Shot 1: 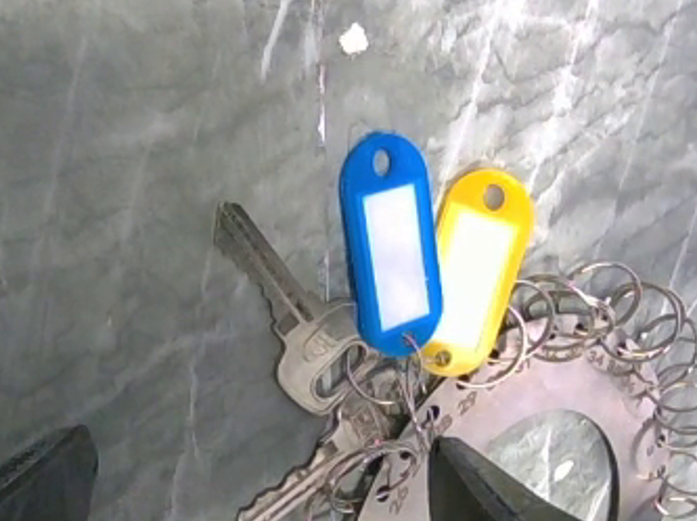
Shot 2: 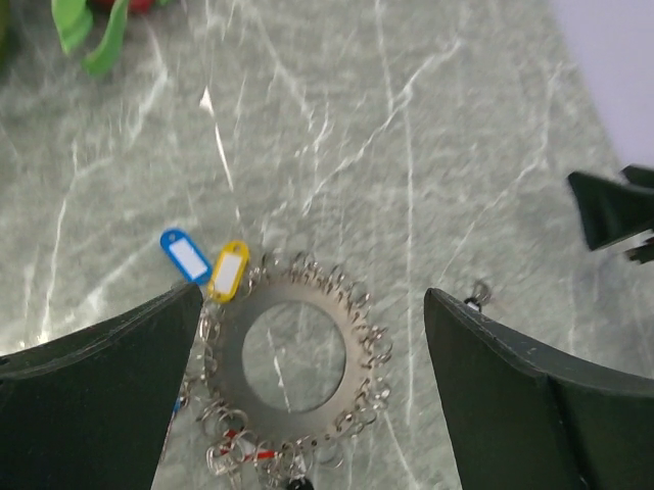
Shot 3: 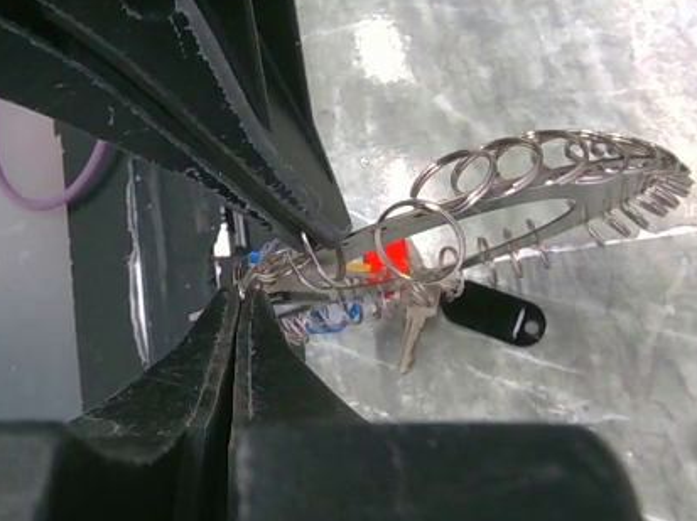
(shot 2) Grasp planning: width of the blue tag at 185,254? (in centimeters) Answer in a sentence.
The real-world width of the blue tag at 185,254 is close to 2.0 centimetres.
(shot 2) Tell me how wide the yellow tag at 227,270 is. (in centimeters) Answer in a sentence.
The physical width of the yellow tag at 227,270 comes out to 2.4 centimetres.
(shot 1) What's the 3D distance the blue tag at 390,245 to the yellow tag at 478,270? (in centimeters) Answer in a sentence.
The distance of the blue tag at 390,245 from the yellow tag at 478,270 is about 2.6 centimetres.
